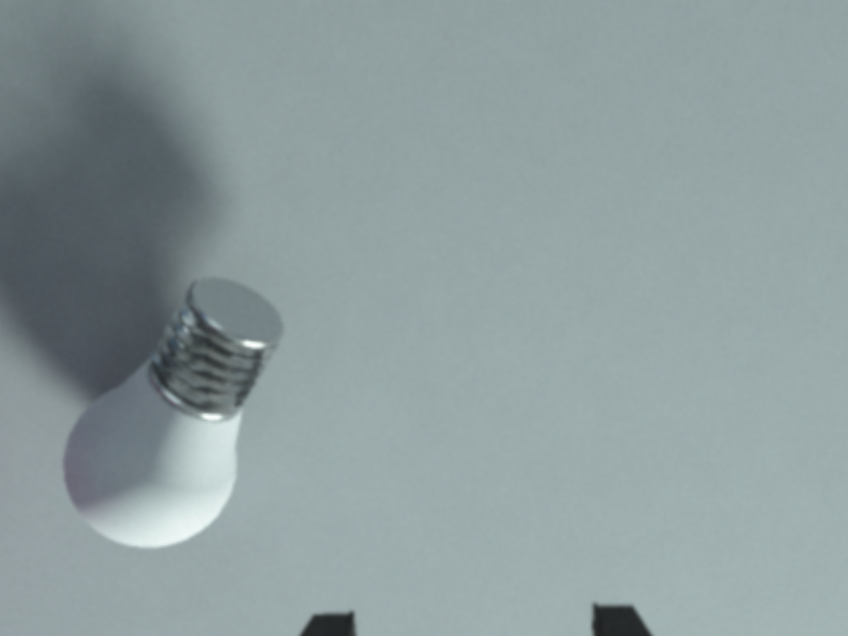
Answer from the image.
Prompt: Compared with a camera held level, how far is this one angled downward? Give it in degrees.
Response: Approx. 59 degrees

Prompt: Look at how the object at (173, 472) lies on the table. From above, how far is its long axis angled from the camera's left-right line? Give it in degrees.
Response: Approx. 60 degrees

